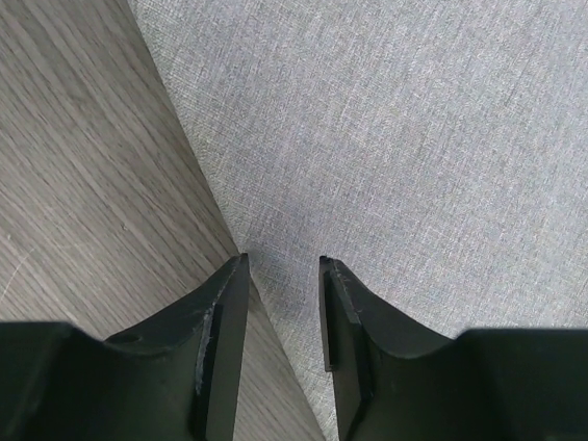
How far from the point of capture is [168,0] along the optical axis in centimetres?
14.6

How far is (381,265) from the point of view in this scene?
0.623 ft

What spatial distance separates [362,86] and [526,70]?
90 mm

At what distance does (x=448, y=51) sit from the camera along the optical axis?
0.185 meters

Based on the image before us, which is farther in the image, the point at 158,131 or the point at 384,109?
the point at 384,109

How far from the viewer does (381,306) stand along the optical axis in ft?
0.315

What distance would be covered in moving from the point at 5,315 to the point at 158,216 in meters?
0.064

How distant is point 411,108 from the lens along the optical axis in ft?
0.602

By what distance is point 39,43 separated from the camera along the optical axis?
13.6cm

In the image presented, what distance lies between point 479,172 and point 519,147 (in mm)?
27

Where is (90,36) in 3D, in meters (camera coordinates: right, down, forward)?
(-0.071, -0.064, 0.141)

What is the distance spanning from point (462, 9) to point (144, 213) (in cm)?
16.7

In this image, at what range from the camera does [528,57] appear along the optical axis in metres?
0.199

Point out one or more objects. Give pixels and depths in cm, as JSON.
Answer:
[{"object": "napkin", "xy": [427, 126], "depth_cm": 18.7}]

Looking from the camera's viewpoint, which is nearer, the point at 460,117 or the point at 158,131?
the point at 158,131

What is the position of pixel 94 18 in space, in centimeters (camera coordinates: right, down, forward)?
(-7.0, -7.1, 14.0)

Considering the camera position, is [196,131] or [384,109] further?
[384,109]

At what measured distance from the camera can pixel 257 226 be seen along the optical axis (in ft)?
0.553
